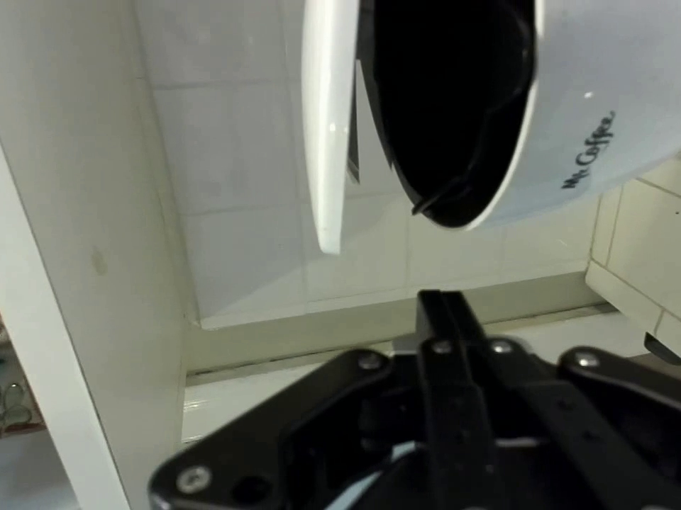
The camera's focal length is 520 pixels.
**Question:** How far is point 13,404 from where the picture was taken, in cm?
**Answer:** Approximately 25 cm.

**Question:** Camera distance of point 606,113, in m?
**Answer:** Maybe 0.16 m.

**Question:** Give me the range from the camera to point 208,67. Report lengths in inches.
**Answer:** 17 in or so.

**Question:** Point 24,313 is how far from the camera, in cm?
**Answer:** Its depth is about 19 cm.

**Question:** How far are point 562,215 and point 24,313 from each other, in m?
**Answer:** Looks like 0.53 m.

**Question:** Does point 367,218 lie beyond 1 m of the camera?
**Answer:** no

